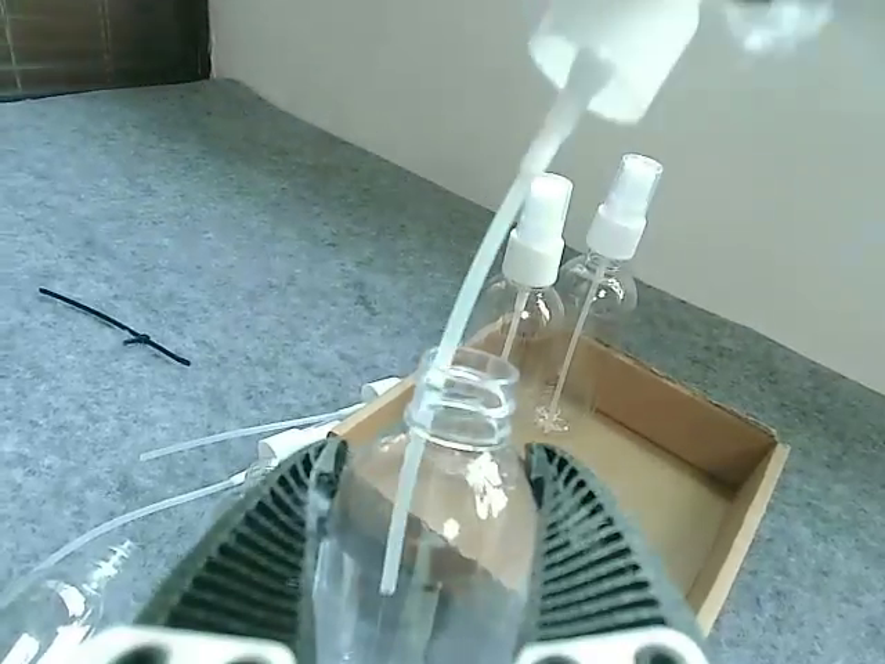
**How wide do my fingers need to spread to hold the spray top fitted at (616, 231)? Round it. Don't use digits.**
Two centimetres

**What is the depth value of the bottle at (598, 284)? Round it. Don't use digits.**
Twenty-nine centimetres

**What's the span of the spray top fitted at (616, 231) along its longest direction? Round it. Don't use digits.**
Four centimetres

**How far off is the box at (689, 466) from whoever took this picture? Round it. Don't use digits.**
Thirty-three centimetres

